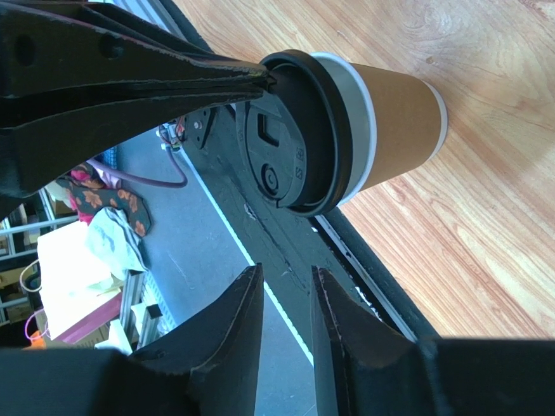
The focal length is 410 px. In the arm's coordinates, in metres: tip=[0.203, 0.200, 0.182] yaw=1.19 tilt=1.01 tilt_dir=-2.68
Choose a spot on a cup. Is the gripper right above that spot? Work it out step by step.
Cup: pixel (394, 103)
Going straight down, the gripper lands at: (498, 202)
Error right in the image ≈ -0.030 m
Error up in the image ≈ 0.059 m
Image right, in the arm's axes = (cos(yaw), sin(yaw)) = (cos(1.19), sin(1.19)) = (0.372, 0.928)
Image up, in the arm's axes = (-sin(yaw), cos(yaw)) = (-0.928, 0.372)
Move = error right × image right + error up × image up = -0.030 × (0.372, 0.928) + 0.059 × (-0.928, 0.372) = (-0.066, -0.006) m
Target = tip + move = (0.203, 0.200) + (-0.066, -0.006) = (0.137, 0.194) m
Distance to move = √((-0.066)² + (-0.006)²) = 0.066 m
Lined up (within 0.02 m)? 0.066 ≥ 0.02, so no
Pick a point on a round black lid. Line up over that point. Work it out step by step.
Round black lid: pixel (293, 127)
Going straight down, the gripper lands at: (498, 202)
Error right in the image ≈ -0.041 m
Error up in the image ≈ 0.049 m
Image right, in the arm's axes = (cos(yaw), sin(yaw)) = (cos(1.19), sin(1.19)) = (0.372, 0.928)
Image up, in the arm's axes = (-sin(yaw), cos(yaw)) = (-0.928, 0.372)
Move = error right × image right + error up × image up = -0.041 × (0.372, 0.928) + 0.049 × (-0.928, 0.372) = (-0.061, -0.020) m
Target = tip + move = (0.203, 0.200) + (-0.061, -0.020) = (0.142, 0.180) m
Distance to move = √((-0.061)² + (-0.020)²) = 0.064 m
Already lined up (within 0.02 m)? 0.064 ≥ 0.02, so no
